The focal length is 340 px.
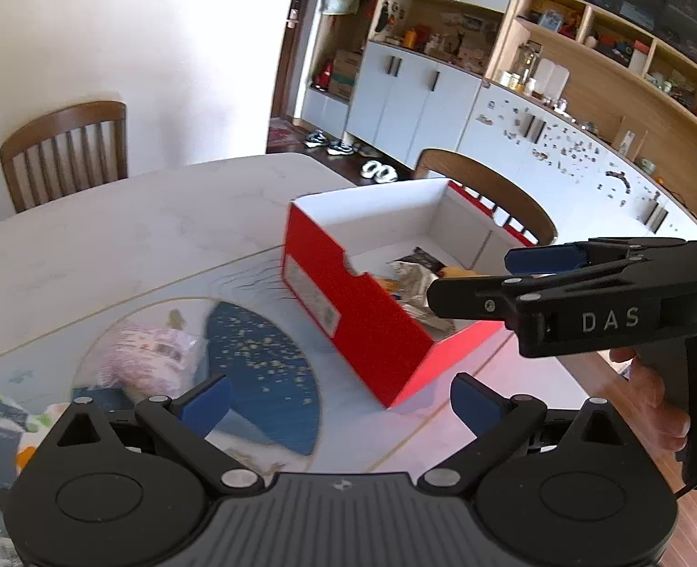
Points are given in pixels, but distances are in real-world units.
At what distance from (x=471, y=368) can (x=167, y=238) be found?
0.419 meters

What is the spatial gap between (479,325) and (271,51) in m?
1.260

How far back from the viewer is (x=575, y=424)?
0.228 feet

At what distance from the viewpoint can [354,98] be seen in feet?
7.806

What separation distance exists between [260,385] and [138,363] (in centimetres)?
11.3

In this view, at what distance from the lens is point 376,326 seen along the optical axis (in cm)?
29.1

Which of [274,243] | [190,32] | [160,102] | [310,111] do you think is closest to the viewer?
[274,243]

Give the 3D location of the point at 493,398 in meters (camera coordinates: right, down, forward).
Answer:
(0.046, 0.037, 0.100)

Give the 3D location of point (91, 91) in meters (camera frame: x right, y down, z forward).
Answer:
(-0.795, -0.611, 0.727)

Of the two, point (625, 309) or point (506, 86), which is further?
point (506, 86)

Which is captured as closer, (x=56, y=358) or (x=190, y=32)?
(x=56, y=358)

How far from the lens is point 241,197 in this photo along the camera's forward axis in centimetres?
52.3

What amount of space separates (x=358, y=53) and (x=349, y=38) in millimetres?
291

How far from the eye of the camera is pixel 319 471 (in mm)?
256

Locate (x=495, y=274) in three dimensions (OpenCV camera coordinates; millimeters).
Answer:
(215, -14, 474)

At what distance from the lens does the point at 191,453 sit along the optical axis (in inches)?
2.54

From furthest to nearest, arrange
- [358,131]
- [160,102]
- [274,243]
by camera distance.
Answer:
[358,131]
[160,102]
[274,243]

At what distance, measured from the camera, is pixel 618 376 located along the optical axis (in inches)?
59.26

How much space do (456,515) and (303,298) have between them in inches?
13.44

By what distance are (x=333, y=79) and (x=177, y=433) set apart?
2.942m

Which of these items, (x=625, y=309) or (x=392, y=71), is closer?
(x=625, y=309)

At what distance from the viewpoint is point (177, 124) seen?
3.390ft

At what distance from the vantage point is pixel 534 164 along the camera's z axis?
1.610 metres
